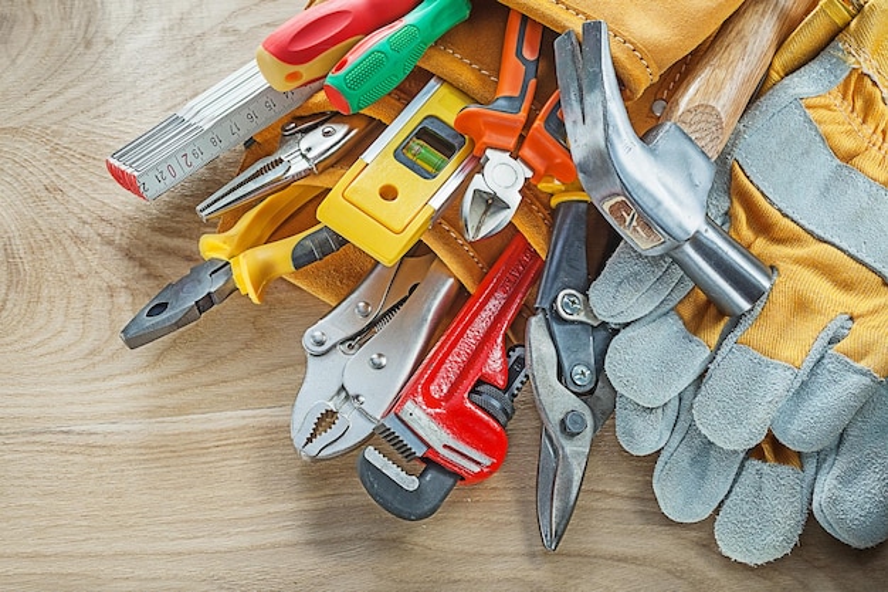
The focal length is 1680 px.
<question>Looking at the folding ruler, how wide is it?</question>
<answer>2.7 centimetres</answer>
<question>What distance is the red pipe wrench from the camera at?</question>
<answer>72.6 centimetres</answer>
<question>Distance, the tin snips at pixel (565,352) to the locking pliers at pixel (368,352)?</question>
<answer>8.6 centimetres</answer>
